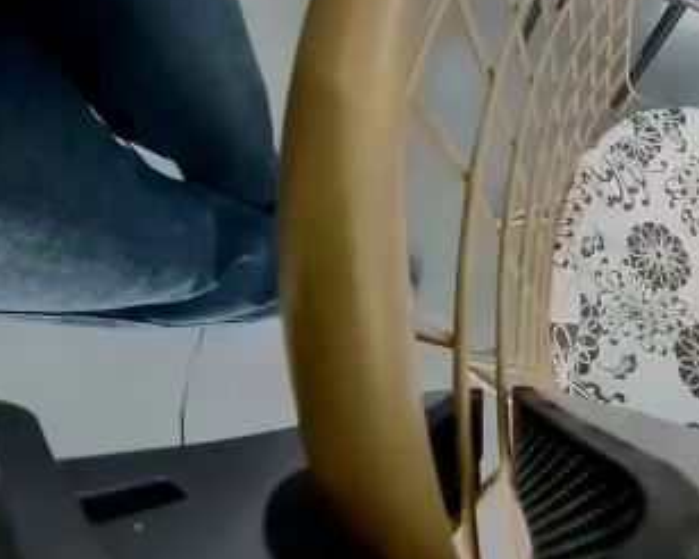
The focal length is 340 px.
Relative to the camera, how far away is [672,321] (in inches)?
9.03

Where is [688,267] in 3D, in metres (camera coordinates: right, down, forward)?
(0.329, 0.003, 0.230)

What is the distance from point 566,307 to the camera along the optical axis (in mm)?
251

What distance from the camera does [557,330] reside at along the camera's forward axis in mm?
251

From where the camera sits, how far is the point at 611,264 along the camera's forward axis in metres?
0.25

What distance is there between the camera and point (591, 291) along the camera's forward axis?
25.2 centimetres

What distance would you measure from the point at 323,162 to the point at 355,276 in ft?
0.07

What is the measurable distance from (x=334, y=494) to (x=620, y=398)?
0.28 m

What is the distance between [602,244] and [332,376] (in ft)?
0.98

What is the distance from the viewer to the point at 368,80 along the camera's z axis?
5.6 centimetres

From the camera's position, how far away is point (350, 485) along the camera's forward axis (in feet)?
0.22

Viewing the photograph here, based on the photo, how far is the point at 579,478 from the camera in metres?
0.07

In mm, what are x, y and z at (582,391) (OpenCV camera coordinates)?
(183, 104, 241)

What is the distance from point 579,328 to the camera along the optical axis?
0.819 ft

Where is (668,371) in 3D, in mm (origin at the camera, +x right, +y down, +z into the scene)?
(273, 101, 220)

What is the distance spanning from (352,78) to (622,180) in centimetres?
32.6

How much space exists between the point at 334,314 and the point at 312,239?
1.3cm
